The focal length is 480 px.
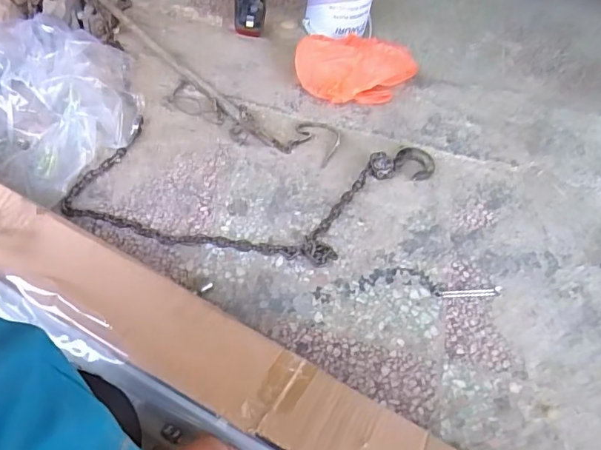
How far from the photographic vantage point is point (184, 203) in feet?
2.747

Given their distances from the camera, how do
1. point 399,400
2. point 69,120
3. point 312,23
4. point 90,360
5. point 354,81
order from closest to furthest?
point 90,360 < point 399,400 < point 69,120 < point 354,81 < point 312,23

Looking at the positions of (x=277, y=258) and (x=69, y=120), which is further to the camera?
(x=69, y=120)

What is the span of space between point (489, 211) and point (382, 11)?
2.169 feet

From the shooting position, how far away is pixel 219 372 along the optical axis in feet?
1.739

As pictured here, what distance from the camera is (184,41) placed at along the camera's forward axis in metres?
1.113

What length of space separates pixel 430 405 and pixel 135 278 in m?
0.443

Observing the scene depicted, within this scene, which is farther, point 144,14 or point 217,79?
point 144,14

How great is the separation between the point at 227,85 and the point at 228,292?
481 mm

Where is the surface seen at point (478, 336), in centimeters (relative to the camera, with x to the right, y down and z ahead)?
(27.1, 17.1, 75.6)

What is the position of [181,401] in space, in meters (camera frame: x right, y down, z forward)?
(-0.131, 0.195, 0.517)

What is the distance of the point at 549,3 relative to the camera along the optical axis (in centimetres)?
136.7

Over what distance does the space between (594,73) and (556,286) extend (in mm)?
661

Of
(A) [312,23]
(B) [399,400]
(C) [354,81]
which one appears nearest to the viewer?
(B) [399,400]

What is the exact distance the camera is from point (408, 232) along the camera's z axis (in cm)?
85.7

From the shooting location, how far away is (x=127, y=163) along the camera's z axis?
34.06 inches

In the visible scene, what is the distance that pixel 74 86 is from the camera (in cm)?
84.9

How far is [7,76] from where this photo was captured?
0.863m

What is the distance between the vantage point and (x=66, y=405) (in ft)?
1.154

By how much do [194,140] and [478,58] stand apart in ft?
2.387

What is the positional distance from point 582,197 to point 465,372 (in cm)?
45.2

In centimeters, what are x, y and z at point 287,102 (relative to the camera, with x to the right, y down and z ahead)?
(-2.7, -25.3, 98.8)
